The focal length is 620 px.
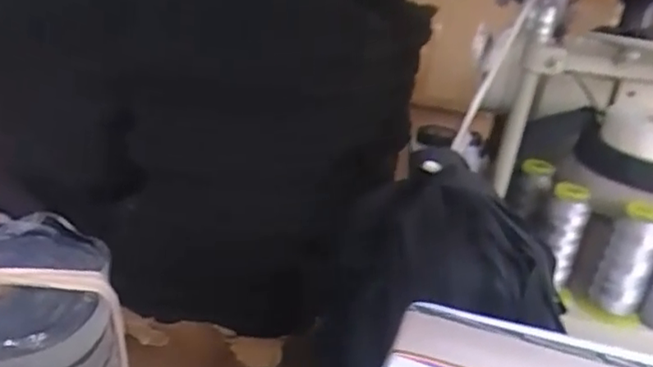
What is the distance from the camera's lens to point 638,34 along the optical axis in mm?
552

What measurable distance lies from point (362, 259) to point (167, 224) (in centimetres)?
20.5

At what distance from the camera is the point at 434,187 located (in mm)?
540

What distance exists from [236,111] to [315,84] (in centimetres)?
9.8

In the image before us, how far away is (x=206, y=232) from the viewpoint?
64.7 centimetres

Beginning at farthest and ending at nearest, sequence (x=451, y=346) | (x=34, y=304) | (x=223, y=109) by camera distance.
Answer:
(x=223, y=109)
(x=34, y=304)
(x=451, y=346)

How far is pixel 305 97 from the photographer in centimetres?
61.0

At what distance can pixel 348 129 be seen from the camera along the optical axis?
69.9cm

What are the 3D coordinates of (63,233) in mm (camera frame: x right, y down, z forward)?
(-256, 49, 616)

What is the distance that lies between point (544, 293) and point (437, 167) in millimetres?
145

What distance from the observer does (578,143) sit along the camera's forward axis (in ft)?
2.162

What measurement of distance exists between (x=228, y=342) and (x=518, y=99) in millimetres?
379

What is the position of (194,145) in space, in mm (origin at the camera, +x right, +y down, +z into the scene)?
(-157, -45, 744)

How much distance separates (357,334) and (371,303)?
0.057m

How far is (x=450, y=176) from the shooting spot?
570 mm

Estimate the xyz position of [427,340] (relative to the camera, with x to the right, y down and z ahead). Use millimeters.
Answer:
(64, 100, 392)

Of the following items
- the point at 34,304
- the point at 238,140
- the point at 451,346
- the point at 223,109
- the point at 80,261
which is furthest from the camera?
the point at 238,140

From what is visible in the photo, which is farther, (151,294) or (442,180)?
(151,294)

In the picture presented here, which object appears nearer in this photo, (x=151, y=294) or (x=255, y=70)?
(x=255, y=70)

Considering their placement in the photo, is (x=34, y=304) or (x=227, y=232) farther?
(x=227, y=232)

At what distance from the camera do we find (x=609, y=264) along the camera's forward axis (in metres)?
0.597

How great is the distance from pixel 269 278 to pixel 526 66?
0.342 meters

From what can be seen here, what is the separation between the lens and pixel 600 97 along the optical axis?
2.458ft
